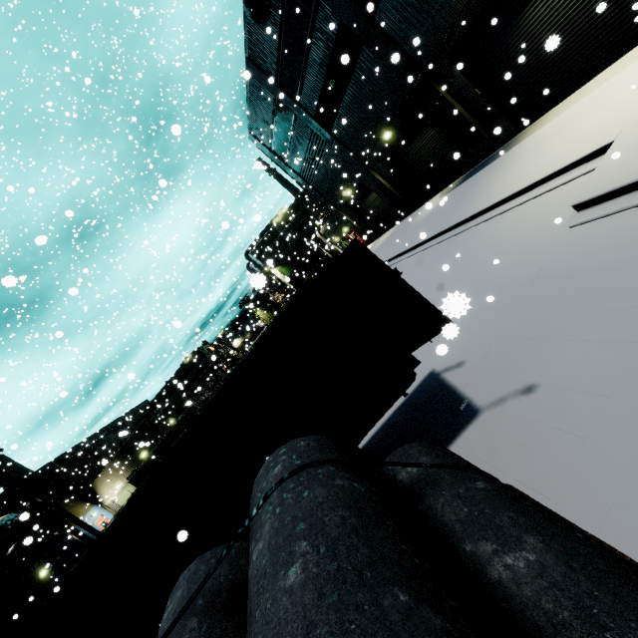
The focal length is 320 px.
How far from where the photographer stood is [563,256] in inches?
246

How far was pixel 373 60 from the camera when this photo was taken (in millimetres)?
15367

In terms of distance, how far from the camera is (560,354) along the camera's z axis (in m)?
4.79

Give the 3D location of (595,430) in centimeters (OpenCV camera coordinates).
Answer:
(321, 129, 370)

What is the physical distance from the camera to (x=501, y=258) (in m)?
8.24

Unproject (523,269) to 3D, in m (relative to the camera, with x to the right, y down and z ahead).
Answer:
(4.56, -1.10, 7.10)

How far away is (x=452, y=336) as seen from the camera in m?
2.84

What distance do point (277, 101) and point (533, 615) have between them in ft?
89.9

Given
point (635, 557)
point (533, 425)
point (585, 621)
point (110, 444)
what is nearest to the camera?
point (585, 621)

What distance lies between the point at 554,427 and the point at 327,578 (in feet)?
14.2

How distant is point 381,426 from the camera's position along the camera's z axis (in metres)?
7.66

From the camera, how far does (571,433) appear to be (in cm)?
389

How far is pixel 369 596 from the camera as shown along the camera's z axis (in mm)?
943

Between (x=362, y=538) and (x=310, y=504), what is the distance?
0.35m

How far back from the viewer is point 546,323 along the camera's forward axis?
5.45m

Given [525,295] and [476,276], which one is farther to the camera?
[476,276]

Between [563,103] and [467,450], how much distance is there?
13.5m

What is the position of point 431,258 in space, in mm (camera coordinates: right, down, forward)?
(4631, -2490, 13172)

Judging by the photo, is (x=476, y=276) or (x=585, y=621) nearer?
(x=585, y=621)

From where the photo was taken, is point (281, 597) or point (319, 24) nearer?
point (281, 597)

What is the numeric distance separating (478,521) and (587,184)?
807 cm

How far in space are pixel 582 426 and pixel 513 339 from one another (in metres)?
2.25

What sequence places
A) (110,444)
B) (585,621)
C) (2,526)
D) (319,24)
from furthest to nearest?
(110,444)
(319,24)
(2,526)
(585,621)
